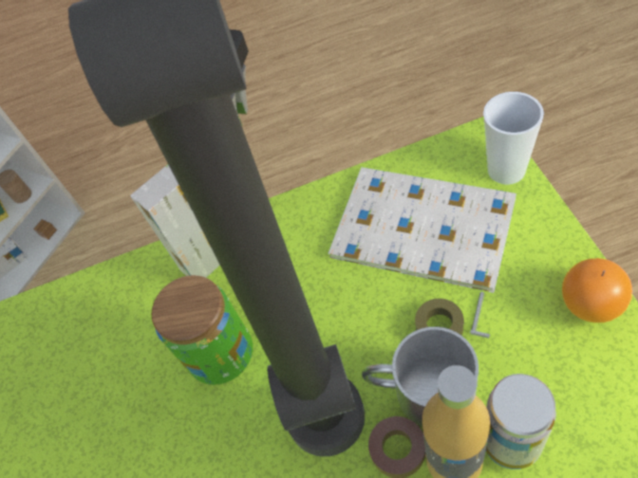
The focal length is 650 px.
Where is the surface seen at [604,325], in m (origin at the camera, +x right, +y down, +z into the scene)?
(0.333, 0.101, 0.753)

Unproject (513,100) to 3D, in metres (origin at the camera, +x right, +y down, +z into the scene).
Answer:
(0.248, -0.178, 0.828)

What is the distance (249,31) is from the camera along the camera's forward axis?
99.68 inches

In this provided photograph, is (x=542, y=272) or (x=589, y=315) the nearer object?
(x=589, y=315)

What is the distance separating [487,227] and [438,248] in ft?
0.231

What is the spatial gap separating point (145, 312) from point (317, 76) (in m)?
1.633

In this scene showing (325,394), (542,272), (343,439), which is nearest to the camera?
(325,394)

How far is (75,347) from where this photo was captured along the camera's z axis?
856 mm

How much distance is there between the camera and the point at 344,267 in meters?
0.854

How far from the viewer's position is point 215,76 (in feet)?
1.116

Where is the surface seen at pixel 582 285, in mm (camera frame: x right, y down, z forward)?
(293, 52, 718)

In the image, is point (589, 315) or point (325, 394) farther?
point (589, 315)

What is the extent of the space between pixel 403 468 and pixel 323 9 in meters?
2.173

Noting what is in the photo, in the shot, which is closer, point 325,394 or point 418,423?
point 325,394

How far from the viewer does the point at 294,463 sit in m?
0.727

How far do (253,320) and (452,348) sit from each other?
293 mm

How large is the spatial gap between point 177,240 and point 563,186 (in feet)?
4.724

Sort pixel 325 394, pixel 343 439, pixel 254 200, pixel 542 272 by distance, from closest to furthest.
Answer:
pixel 254 200, pixel 325 394, pixel 343 439, pixel 542 272

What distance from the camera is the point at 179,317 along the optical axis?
27.64 inches

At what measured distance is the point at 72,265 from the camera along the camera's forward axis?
2052mm

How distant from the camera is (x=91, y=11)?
0.330 metres

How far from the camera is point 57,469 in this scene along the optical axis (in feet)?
2.524

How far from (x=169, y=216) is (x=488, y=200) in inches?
16.20
